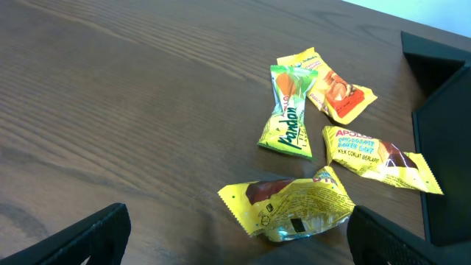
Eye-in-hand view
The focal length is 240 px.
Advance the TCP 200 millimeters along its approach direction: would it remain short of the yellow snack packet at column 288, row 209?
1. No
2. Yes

1

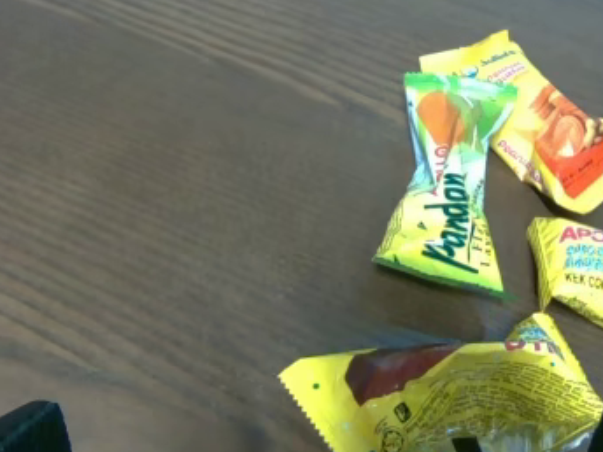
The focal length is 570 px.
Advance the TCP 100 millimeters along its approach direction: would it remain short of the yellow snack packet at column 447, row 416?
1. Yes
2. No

2

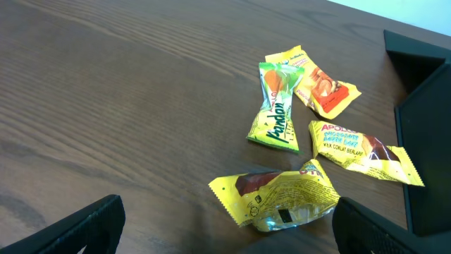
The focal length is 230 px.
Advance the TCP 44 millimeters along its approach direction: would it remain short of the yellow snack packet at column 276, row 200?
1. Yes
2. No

1

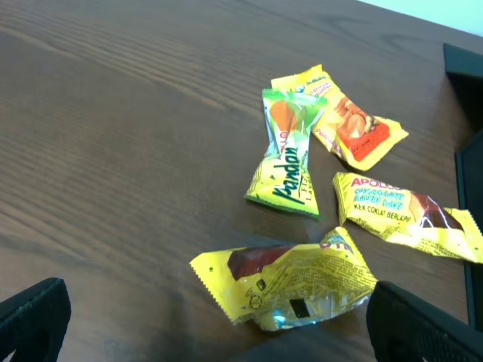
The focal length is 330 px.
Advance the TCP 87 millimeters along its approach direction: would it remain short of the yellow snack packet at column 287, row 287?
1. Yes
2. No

2

